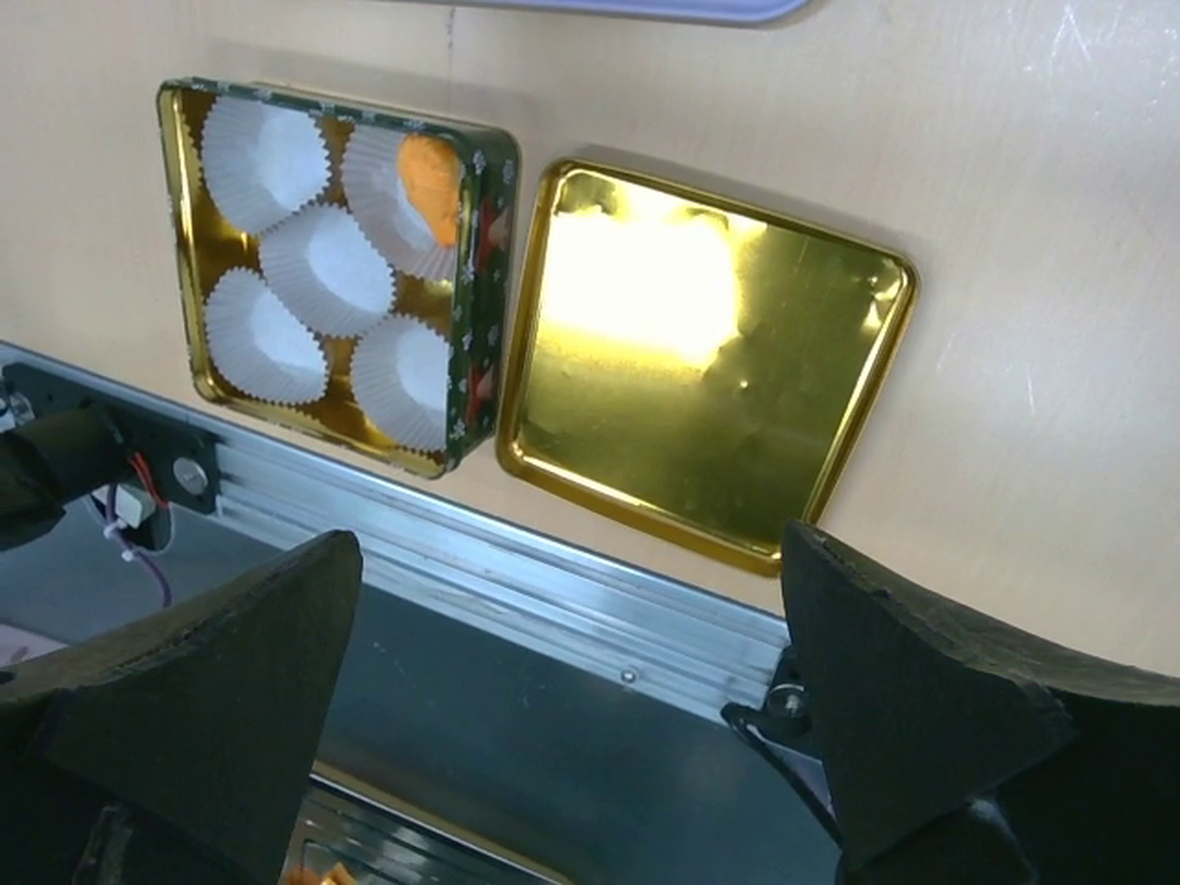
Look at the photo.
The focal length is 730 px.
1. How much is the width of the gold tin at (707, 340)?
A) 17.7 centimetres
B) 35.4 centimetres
A
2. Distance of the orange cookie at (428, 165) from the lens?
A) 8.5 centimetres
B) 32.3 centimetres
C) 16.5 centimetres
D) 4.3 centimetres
B
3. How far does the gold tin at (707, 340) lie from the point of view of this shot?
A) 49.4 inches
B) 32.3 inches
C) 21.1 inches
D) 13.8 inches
D
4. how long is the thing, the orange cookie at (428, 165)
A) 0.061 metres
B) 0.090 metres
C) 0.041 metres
C
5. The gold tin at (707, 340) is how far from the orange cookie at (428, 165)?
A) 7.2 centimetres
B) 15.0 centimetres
B
